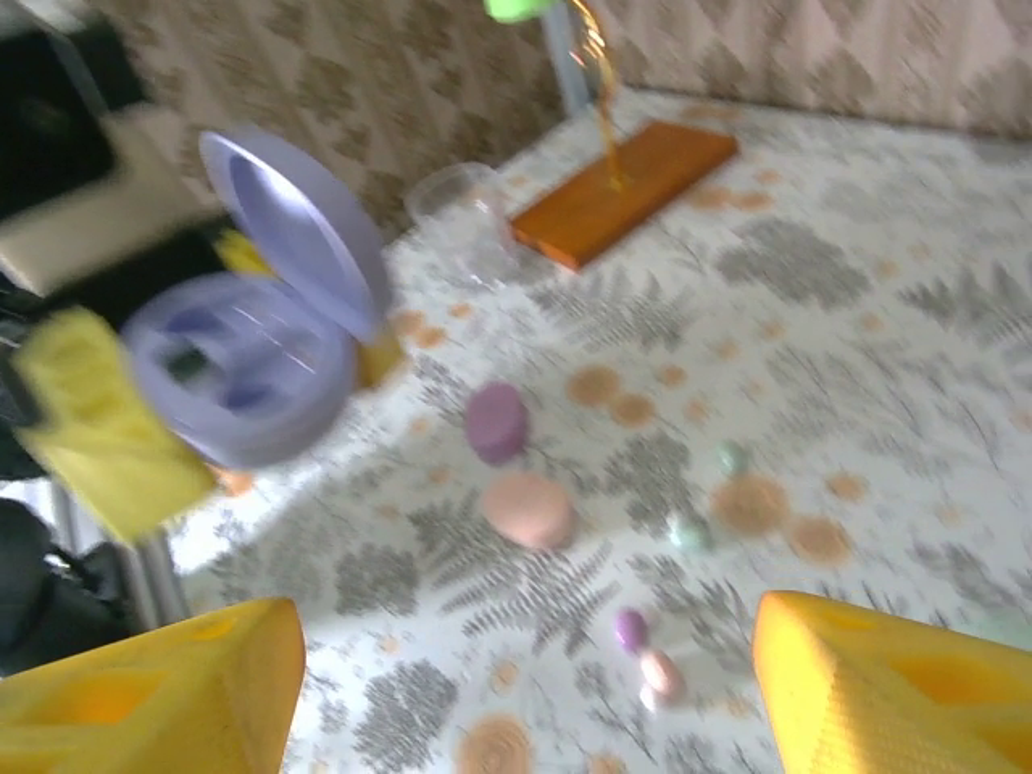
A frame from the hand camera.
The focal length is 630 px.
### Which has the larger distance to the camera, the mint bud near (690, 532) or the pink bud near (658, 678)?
the mint bud

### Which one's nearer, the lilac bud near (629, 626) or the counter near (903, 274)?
the lilac bud

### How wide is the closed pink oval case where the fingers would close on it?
roughly 4.3 cm

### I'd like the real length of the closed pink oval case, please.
roughly 6.1 cm

